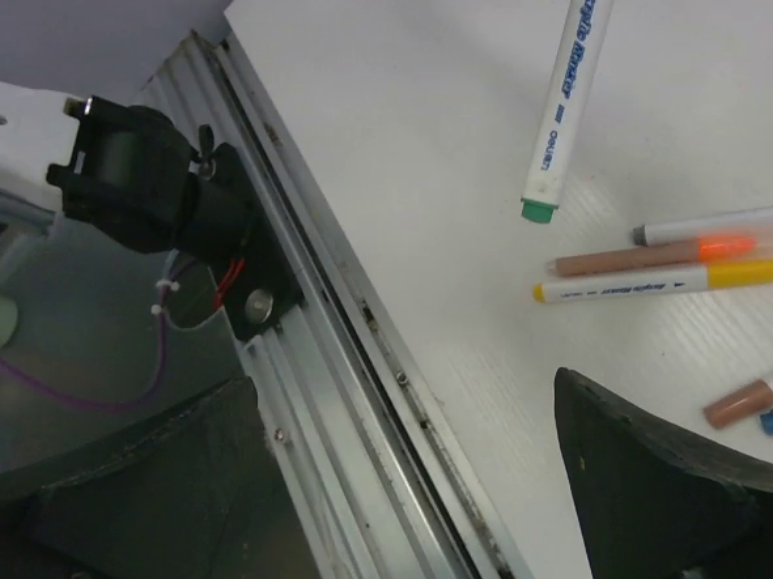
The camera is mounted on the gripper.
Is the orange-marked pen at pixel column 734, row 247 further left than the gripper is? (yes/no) no
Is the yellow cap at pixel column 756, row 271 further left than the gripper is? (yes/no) no
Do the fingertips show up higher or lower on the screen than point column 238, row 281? lower
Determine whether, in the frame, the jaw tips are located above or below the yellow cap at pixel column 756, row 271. below
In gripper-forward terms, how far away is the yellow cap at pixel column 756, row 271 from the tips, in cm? 10.0 cm
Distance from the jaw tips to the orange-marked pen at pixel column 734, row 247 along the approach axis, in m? 0.114 m
